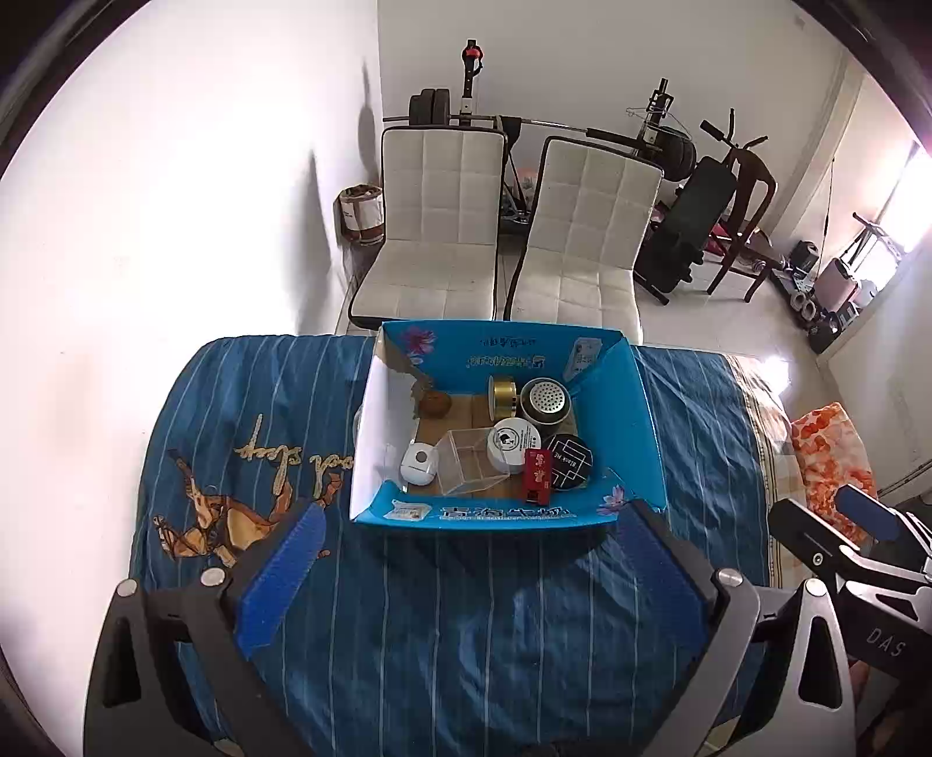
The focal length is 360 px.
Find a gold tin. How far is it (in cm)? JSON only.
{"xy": [502, 395], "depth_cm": 46.3}
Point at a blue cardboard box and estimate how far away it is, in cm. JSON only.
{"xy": [638, 420], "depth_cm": 41.4}
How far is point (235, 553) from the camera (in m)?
0.381
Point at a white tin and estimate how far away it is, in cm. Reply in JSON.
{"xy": [514, 444], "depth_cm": 45.7}
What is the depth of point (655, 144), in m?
1.382
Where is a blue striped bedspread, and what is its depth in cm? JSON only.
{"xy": [443, 629], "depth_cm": 37.2}
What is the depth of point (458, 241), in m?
1.179
